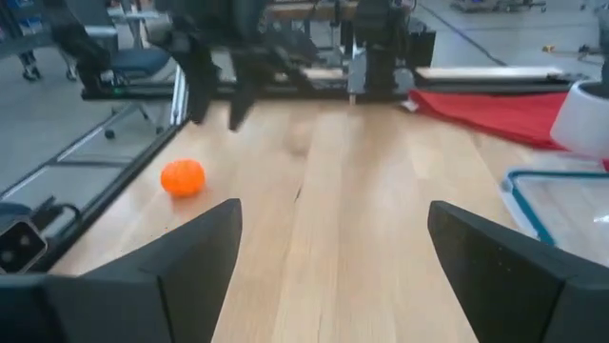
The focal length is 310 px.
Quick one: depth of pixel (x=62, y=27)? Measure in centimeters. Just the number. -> 58.1
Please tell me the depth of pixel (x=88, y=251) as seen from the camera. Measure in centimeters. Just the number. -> 32.0
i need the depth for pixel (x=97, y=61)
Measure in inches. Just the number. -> 25.0
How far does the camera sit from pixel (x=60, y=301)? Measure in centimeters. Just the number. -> 3.9
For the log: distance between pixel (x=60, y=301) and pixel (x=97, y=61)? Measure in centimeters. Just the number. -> 75.5
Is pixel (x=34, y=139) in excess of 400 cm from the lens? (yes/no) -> No
